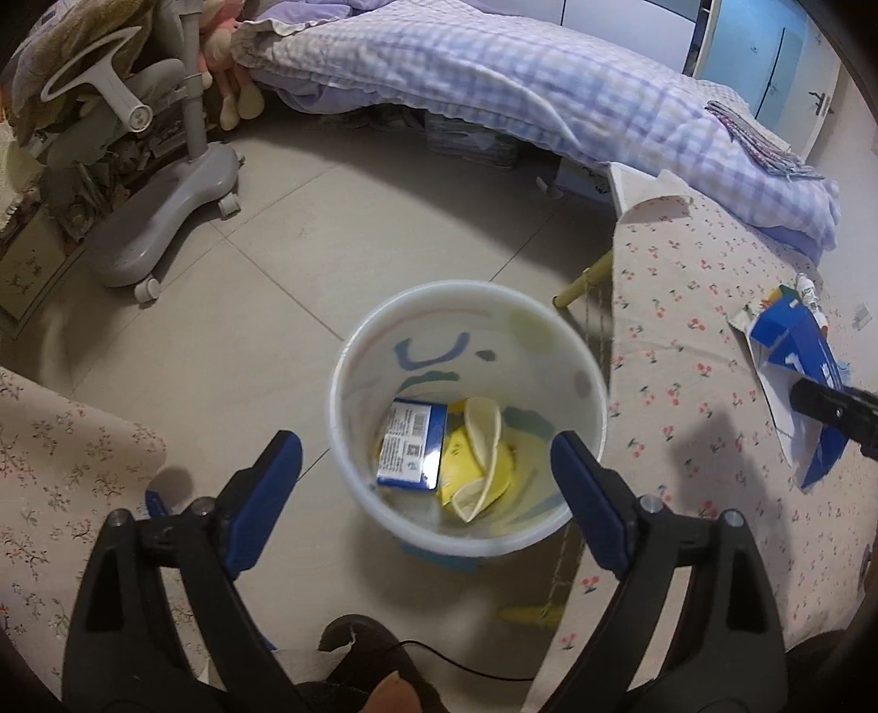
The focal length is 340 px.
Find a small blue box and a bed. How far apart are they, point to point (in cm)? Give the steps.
Small blue box: pixel (412, 449), depth ~ 30.7 cm
Bed: pixel (522, 93), depth ~ 45.4 cm
Difference across the image ~ 56.9 cm
Depth difference = 45.4 - 30.7 = 14.7 cm
Distance = sqrt(difference across the image**2 + depth difference**2) = sqrt(56.9**2 + 14.7**2) = 58.8 cm
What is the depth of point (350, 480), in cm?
16.9
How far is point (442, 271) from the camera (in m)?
0.660
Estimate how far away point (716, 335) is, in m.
0.215
